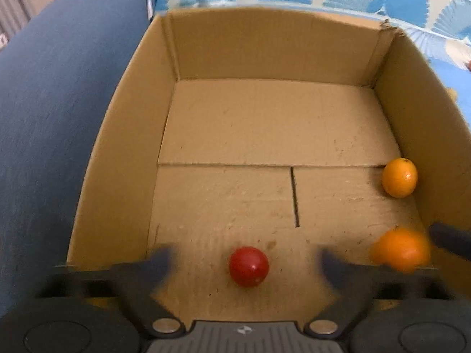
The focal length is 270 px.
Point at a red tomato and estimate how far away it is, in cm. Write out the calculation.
Location: (249, 266)
Endpoints: (228, 267), (269, 267)
Apparent size = 269 − 228 = 41 px
Actual size ≈ 3.1 cm
Depth = focal length × actual size / apparent size = 270 × 3.1 / 41 = 20.4 cm
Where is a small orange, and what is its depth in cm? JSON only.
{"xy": [400, 177], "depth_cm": 22.3}
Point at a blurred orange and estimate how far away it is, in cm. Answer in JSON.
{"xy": [401, 249], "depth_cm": 17.4}
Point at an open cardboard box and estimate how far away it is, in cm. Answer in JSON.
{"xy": [429, 105], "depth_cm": 21.1}
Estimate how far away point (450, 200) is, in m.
0.186
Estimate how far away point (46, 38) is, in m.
0.206
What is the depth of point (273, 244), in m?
0.224
